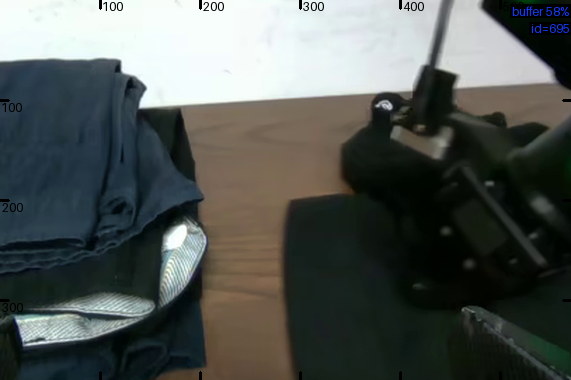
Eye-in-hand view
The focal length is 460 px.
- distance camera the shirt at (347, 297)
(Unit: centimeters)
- Approximately 31.0 centimeters.
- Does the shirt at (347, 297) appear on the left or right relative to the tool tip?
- For the shirt at (347, 297), it's right.
